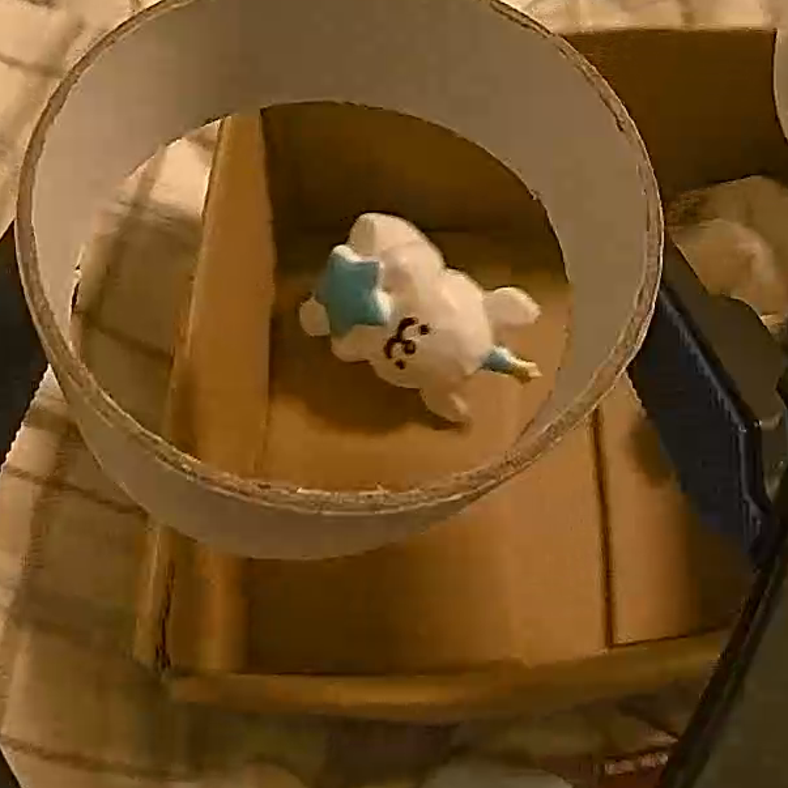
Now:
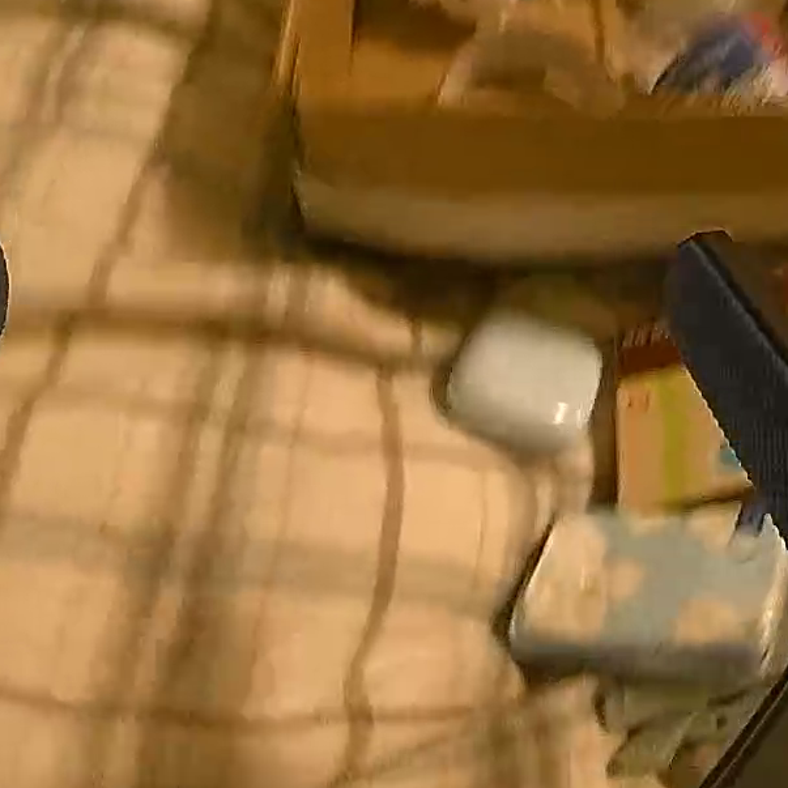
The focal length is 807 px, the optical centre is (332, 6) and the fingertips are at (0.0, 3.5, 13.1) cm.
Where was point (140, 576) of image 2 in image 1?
out of view
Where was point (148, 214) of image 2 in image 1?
[16, 701]
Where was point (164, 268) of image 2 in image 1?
[43, 772]
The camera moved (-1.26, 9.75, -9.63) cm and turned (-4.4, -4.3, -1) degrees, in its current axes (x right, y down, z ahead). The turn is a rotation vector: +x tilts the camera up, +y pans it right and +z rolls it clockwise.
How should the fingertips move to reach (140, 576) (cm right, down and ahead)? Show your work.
Same point in image 1: out of view, so can't triangulate
Depth ≈ 15.9 cm
Right of the camera ≈ -4.8 cm
Down from the camera ≈ 14.1 cm
From the fingertips = (right, down, depth) − fingertips = (-4.8, 14.1, 15.9) − (0.0, 3.5, 13.1) = (-4.8, 10.6, 2.8) cm
Between the fingers? no
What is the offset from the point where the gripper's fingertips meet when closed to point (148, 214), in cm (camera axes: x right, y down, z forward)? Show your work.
Same point in image 1: (16, 701)
Lens distortion: too large to triangulate
Depth ≈ 25.6 cm
Right of the camera ≈ -6.1 cm
Down from the camera ≈ 6.9 cm
From the fingertips = (right, down, depth) − fingertips = (-6.1, 6.9, 25.6) − (0.0, 3.5, 13.1) = (-6.1, 3.4, 12.5) cm
Between the fingers? no
